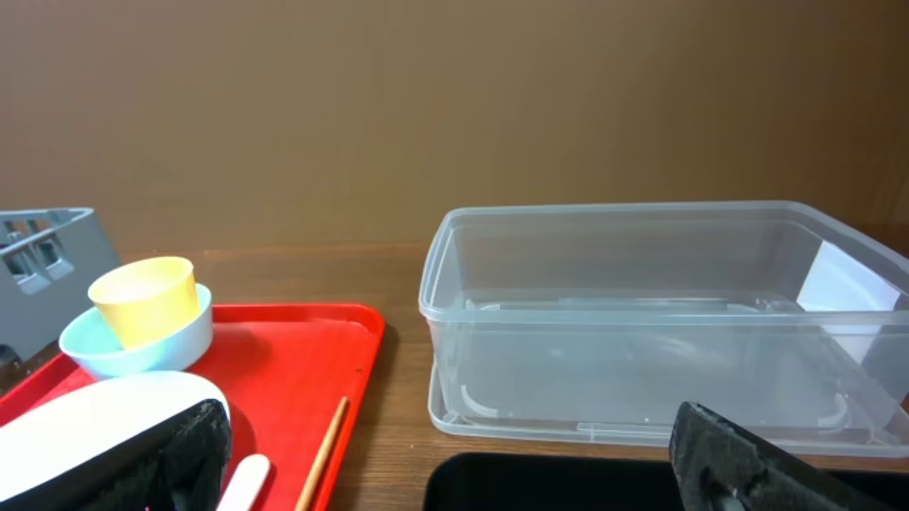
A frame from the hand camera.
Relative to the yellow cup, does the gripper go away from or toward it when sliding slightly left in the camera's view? toward
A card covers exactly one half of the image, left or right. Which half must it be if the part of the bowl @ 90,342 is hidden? left
